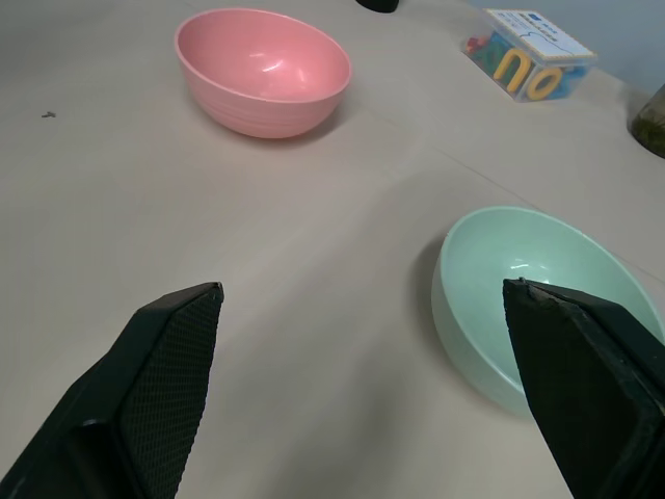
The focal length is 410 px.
Operator: Which object has the greater depth, the spot at pixel x=300, y=35 or the spot at pixel x=198, y=370?
[A] the spot at pixel x=198, y=370
[B] the spot at pixel x=300, y=35
Robot: B
Operator: How long would a straight line from the spot at pixel x=551, y=98 to the spot at pixel x=541, y=114 be?
[A] 50 millimetres
[B] 23 millimetres
[C] 5 millimetres
[D] 11 millimetres
Robot: A
Operator: I want to know how far the spot at pixel x=484, y=185 is from the camera.
[A] 362 millimetres
[B] 553 millimetres
[C] 845 millimetres
Robot: A
